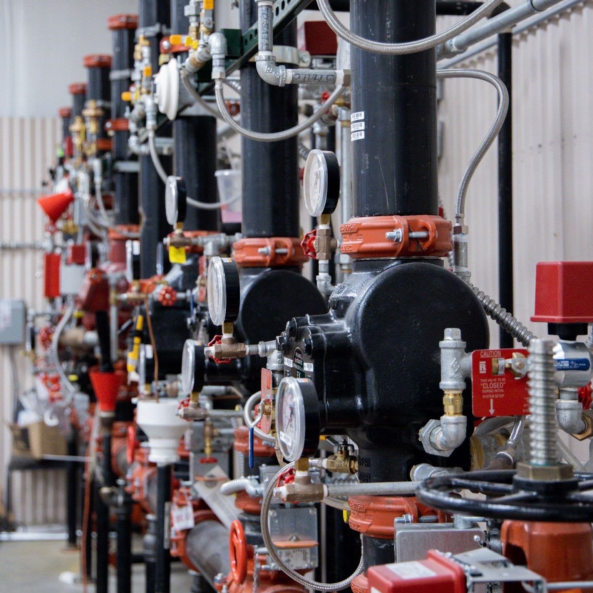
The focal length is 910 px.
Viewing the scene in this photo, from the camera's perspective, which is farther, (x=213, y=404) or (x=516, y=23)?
(x=213, y=404)

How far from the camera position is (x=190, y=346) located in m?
2.27

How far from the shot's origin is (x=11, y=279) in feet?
24.7

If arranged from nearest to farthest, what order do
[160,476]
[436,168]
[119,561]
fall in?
[436,168] < [160,476] < [119,561]

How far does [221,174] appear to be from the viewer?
3.46m

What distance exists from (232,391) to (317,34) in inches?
49.6

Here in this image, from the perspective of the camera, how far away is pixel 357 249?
1.61m

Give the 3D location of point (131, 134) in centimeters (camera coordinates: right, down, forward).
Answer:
(-82, -81, 452)

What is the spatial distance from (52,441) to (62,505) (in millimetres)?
703

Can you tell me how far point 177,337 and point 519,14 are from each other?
171 cm

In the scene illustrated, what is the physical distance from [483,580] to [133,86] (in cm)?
348

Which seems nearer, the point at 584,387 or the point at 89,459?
the point at 584,387

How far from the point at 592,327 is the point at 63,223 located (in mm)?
5699

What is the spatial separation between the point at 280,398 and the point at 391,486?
22 cm

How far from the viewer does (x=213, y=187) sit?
3.33m

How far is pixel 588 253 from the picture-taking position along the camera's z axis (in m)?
2.41

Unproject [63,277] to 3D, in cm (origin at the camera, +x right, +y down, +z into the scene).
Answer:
(-153, -13, 600)

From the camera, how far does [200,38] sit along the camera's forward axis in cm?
252

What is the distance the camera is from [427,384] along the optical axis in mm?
1509

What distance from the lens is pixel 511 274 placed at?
2.34m

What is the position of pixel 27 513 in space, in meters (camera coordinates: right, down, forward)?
(-2.17, 1.75, 7.36)

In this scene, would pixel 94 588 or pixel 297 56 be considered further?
pixel 94 588

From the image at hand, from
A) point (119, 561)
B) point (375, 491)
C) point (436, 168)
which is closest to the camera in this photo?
point (375, 491)
